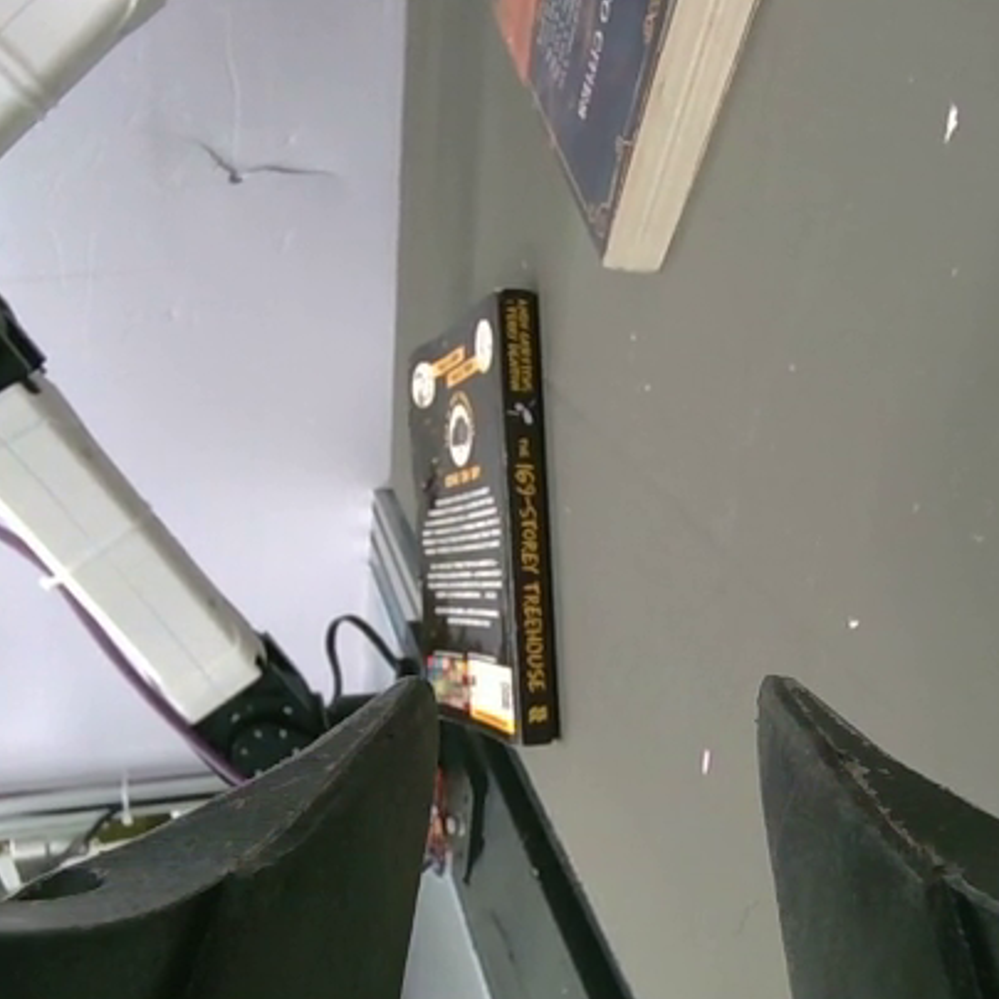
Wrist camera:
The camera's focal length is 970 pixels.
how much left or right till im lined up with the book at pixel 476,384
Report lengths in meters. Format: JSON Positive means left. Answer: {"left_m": 0.062}
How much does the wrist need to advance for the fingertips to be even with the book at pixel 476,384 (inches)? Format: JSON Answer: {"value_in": 10.6}
